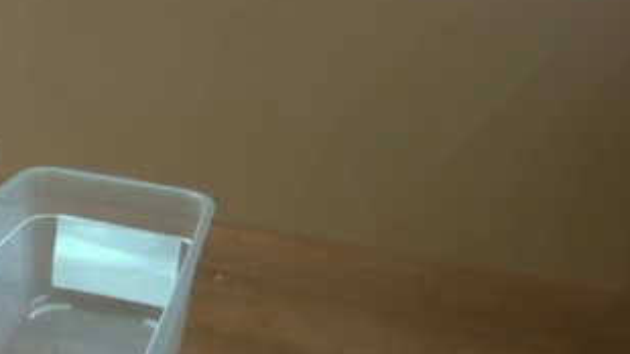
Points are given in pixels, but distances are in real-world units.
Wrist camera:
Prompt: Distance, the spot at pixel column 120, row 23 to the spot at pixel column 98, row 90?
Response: Close to 0.066 m.

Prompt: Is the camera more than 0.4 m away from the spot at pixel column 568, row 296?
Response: yes

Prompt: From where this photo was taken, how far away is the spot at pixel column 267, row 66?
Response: It's 0.590 m away.

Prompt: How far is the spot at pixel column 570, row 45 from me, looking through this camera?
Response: Maybe 0.584 m.

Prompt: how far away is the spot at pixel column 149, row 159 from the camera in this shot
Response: It's 0.620 m away.

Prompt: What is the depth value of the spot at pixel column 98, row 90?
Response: That's 0.597 m.

